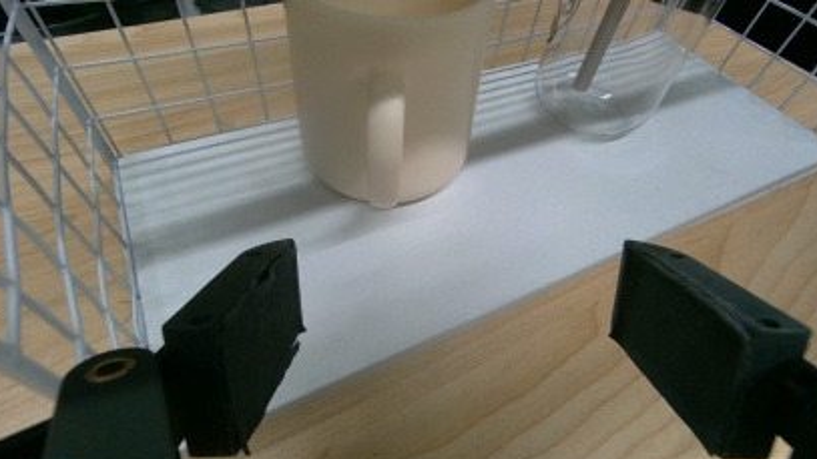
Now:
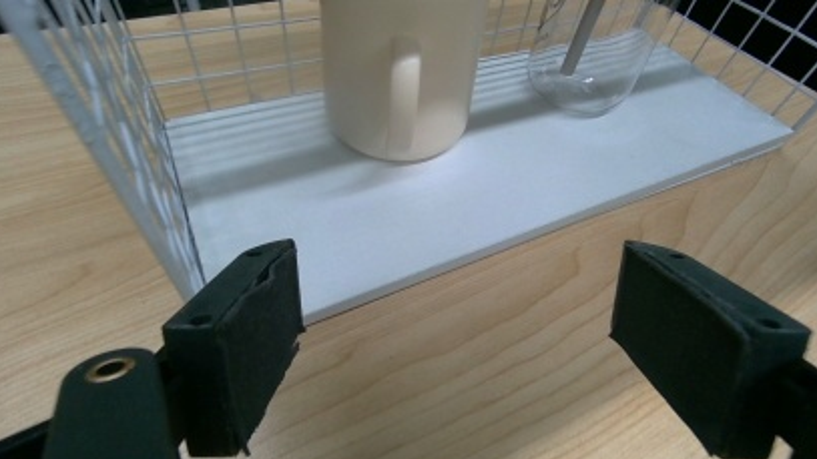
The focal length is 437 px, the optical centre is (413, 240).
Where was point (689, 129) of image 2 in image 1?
[721, 152]
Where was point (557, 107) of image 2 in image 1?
[569, 129]
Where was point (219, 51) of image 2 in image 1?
[190, 67]
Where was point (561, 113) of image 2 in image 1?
[574, 136]
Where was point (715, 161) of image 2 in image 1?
[753, 190]
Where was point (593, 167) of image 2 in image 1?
[613, 203]
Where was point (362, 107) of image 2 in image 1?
[340, 146]
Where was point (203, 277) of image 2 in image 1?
hidden
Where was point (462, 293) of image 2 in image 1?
[462, 365]
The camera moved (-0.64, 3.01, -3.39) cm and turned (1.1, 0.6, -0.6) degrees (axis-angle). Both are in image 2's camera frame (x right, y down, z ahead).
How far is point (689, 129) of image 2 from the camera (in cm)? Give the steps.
Match in image 1: (721, 152)
Lens distortion: small
With the camera's turn undone = (721, 152) rotated by (-1.1, -0.6, 0.6) degrees = (714, 164)
Disparity in y = 164 - 129 = 35 px
Pixels from centre = 164 - 240 = -76 px
Depth = (focal length * move down - pixels from centre * move ahead) / disparity = (437 * 3.01 - (-76) * (-3.39)) / 35 = (1315.37 - 257.64) / 35 = 1057.73 / 35 = 30.2 cm
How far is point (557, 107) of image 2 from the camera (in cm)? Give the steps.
Match in image 1: (569, 129)
Lens distortion: small
With the camera's turn undone = (569, 129) rotated by (-1.1, -0.6, 0.6) degrees = (564, 140)
Disparity in y = 140 - 107 = 33 px
Pixels from centre = 140 - 240 = -100 px
Depth = (focal length * move down - pixels from centre * move ahead) / disparity = (437 * 3.01 - (-100) * (-3.39)) / 33 = (1315.37 - 339) / 33 = 976.37 / 33 = 29.6 cm
